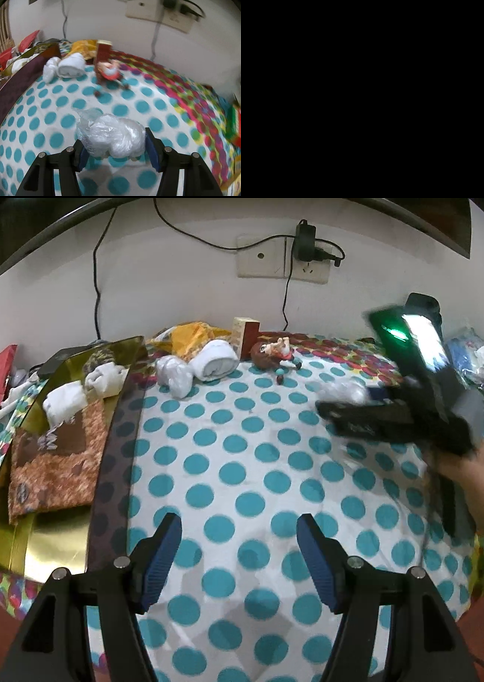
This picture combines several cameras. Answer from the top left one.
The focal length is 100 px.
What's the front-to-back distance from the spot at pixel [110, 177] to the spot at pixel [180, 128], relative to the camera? 0.047 m
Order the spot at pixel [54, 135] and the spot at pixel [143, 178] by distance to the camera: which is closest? the spot at pixel [143, 178]
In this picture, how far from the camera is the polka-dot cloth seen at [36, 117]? 0.128 m
